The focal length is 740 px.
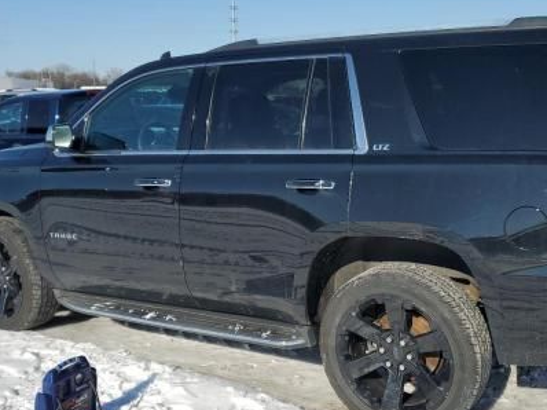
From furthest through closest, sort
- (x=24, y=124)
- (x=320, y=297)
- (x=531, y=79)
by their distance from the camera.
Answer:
(x=24, y=124) > (x=320, y=297) > (x=531, y=79)

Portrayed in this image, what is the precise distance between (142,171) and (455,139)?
6.28 ft

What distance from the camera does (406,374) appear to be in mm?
3564

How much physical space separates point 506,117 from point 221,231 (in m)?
1.63

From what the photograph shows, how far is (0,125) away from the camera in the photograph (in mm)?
10672

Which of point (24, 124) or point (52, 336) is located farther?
point (24, 124)

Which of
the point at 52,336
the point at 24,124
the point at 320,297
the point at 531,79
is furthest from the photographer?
the point at 24,124

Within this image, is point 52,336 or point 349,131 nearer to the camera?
point 349,131

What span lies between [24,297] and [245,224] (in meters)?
2.08

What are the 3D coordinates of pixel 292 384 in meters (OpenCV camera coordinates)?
(0.11, 1.05, 4.30)

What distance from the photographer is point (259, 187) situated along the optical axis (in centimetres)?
388

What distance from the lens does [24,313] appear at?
17.1 feet

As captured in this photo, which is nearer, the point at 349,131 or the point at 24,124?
the point at 349,131

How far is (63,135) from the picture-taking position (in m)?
4.74

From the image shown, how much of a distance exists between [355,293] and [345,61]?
1.18m

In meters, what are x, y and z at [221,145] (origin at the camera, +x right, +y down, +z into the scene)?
(-0.28, -0.33, 4.17)

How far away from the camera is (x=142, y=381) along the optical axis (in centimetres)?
433

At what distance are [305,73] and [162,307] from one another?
165 centimetres

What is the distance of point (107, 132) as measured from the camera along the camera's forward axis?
478 cm

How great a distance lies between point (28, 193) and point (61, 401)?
1.90 meters

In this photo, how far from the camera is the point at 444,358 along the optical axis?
11.3 feet

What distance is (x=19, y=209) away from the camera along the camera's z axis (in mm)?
5067

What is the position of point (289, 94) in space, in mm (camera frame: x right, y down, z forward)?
(87, -590, 3984)
